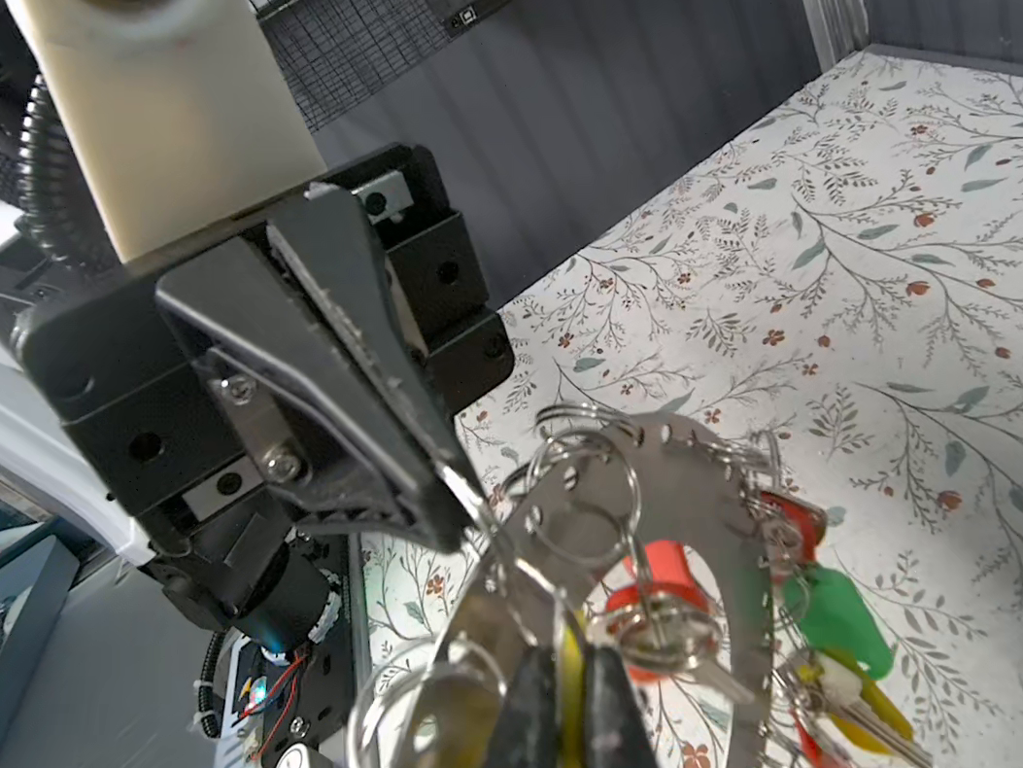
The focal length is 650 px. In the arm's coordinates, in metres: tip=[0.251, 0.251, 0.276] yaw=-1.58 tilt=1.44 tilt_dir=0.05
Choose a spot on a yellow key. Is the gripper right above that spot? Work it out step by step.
Yellow key: pixel (570, 750)
Where the gripper would land: below the image
Gap right in the image ≈ 0.006 m
Gap up in the image ≈ -0.014 m, ignoring height (the point only appears above the landing spot because of the viewpoint)
Image right, in the arm's axes = (cos(yaw), sin(yaw)) = (cos(-1.58), sin(-1.58)) = (-0.009, -1.000)
Image up, in the arm's axes = (-sin(yaw), cos(yaw)) = (1.000, -0.009)
Move = gap right · image right + gap up · image up = 0.006 · (-0.009, -1.000) + (-0.014) · (1.000, -0.009) = (-0.014, -0.006) m
Target = tip + move = (0.251, 0.251) + (-0.014, -0.006) = (0.237, 0.245) m
Distance to move = √((-0.014)² + (-0.006)²) = 0.015 m
Lined up (within 0.02 m)? 0.015 < 0.02, so yes
